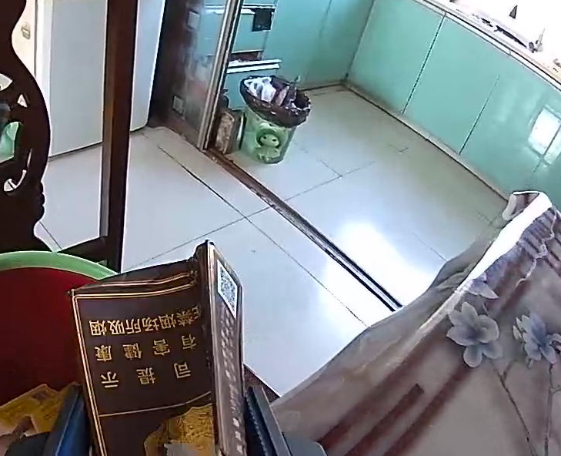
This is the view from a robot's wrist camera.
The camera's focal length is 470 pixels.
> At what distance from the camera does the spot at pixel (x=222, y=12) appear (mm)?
1539 mm
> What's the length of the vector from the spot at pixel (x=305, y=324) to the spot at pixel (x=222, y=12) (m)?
1.076 m
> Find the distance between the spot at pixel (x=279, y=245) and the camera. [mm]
1538 mm
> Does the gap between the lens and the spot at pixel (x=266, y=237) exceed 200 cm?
no
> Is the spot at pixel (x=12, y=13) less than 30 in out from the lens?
yes
